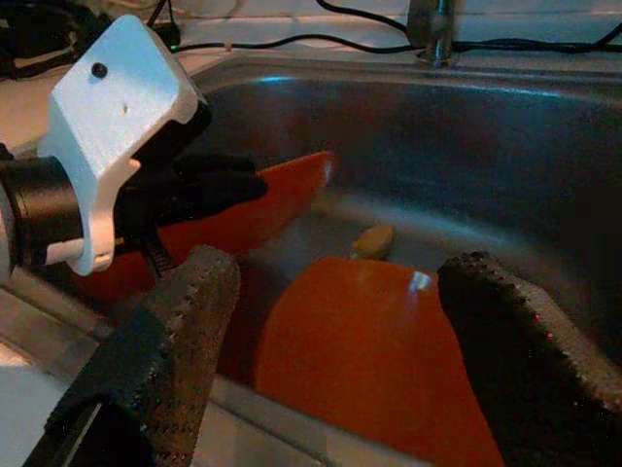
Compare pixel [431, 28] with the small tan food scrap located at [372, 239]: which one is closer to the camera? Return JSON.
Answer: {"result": "pixel [431, 28]"}
